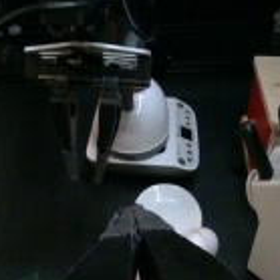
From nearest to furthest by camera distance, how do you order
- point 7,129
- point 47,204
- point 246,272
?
point 246,272 → point 47,204 → point 7,129

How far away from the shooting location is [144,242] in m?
0.109

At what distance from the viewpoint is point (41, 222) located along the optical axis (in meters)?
0.455

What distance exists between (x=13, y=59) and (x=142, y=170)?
502 mm

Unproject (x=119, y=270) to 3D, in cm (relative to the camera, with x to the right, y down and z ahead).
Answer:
(-0.6, 2.8, 8.8)

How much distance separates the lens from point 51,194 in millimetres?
495

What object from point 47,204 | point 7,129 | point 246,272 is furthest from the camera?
point 7,129

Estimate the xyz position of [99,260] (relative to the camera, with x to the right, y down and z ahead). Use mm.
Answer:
(-12, 27, 93)

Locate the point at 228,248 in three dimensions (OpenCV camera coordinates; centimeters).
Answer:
(11.8, 10.9, 42.1)

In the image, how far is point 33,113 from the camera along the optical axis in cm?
64.9

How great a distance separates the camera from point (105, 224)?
1.486 ft

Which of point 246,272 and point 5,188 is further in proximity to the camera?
point 5,188

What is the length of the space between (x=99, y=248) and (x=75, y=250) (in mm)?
343

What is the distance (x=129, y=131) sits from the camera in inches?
18.79

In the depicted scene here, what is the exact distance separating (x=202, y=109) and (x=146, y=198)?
0.234m

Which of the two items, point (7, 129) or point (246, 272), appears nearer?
point (246, 272)

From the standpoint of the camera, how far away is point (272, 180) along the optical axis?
33.9cm

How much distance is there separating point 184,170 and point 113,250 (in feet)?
1.306

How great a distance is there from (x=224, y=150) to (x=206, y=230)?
0.185 m

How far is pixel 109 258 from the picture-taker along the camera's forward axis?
0.094m

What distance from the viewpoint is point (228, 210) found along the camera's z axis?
1.529 ft

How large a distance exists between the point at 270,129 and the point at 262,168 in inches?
4.14

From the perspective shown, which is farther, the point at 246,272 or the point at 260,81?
the point at 260,81
